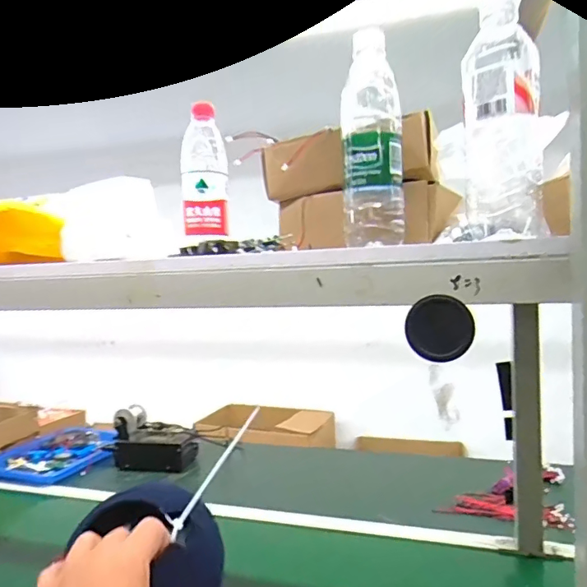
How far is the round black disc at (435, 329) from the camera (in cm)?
46.7
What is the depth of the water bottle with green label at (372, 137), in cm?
53.0
